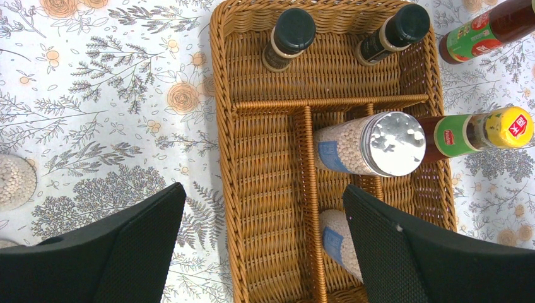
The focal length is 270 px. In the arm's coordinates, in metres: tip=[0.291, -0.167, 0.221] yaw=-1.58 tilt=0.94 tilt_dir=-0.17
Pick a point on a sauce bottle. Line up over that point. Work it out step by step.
Sauce bottle: pixel (459, 134)
Spot straight below the gripper: (236, 178)
Error right in the image ≈ 0.191 m
Error up in the image ≈ 0.043 m
Image right, in the arm's axes = (cos(yaw), sin(yaw)) = (cos(-1.58), sin(-1.58)) = (-0.009, -1.000)
Image up, in the arm's axes = (-sin(yaw), cos(yaw)) = (1.000, -0.009)
Move = error right × image right + error up × image up = 0.191 × (-0.009, -1.000) + 0.043 × (1.000, -0.009) = (0.041, -0.191) m
New position = tip + move = (0.291, -0.167) + (0.041, -0.191) = (0.332, -0.358) m
Length of the move = √(0.041² + (-0.191)²) = 0.195 m
Already lined up (within 0.02 m)? 0.195 ≥ 0.02, so no
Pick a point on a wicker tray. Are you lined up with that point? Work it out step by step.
Wicker tray: pixel (329, 91)
Spot straight below the gripper: (236, 178)
Error right in the image ≈ 0.135 m
Error up in the image ≈ 0.120 m
Image right, in the arm's axes = (cos(yaw), sin(yaw)) = (cos(-1.58), sin(-1.58)) = (-0.009, -1.000)
Image up, in the arm's axes = (-sin(yaw), cos(yaw)) = (1.000, -0.009)
Move = error right × image right + error up × image up = 0.135 × (-0.009, -1.000) + 0.120 × (1.000, -0.009) = (0.119, -0.136) m
New position = tip + move = (0.291, -0.167) + (0.119, -0.136) = (0.410, -0.303) m
Length of the move = √(0.119² + (-0.136)²) = 0.181 m
Lined up (within 0.02 m)? 0.181 ≥ 0.02, so no
